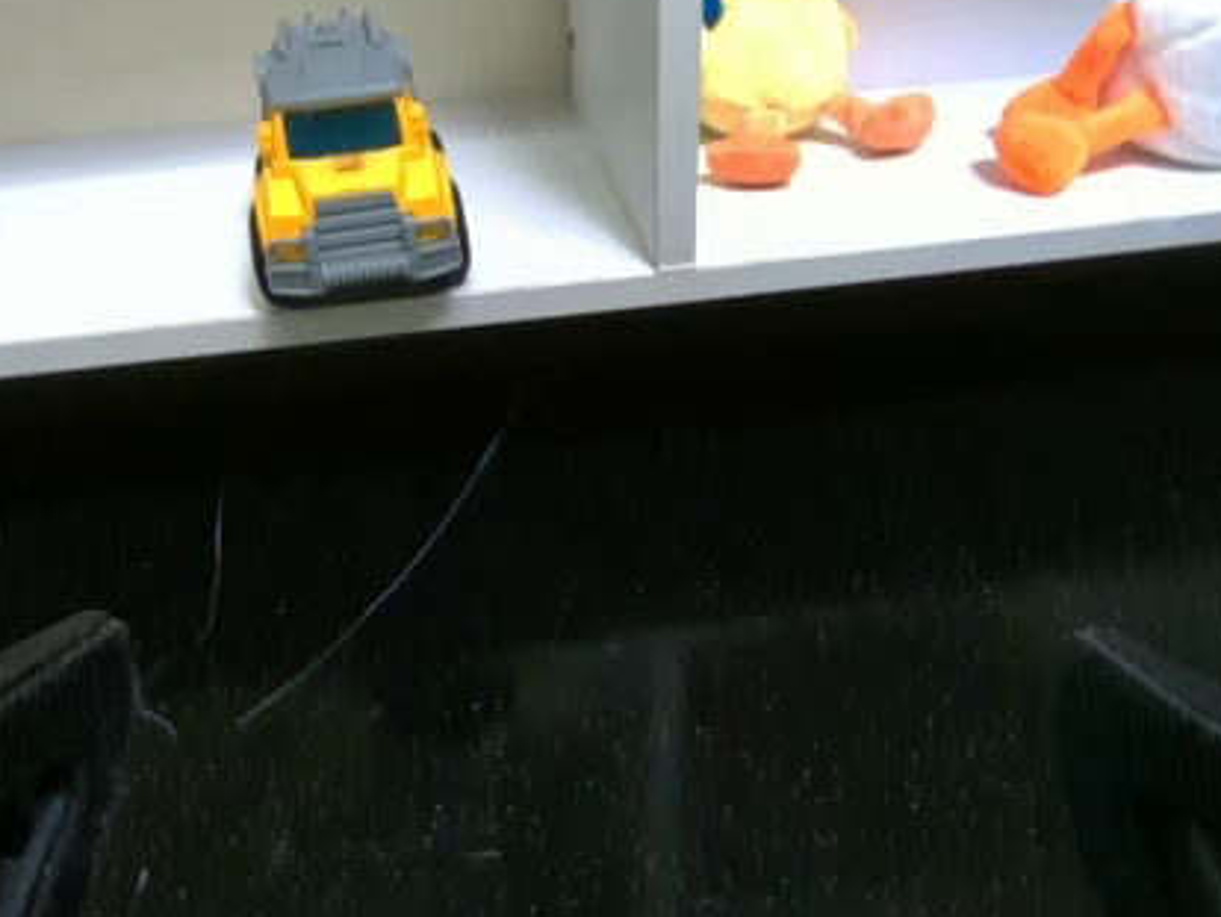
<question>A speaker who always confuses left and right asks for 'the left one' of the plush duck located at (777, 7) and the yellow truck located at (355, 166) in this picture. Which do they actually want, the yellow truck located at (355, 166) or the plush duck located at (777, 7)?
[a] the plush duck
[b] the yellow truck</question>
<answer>a</answer>
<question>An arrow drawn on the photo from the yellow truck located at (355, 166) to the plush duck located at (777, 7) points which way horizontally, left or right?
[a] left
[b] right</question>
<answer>b</answer>
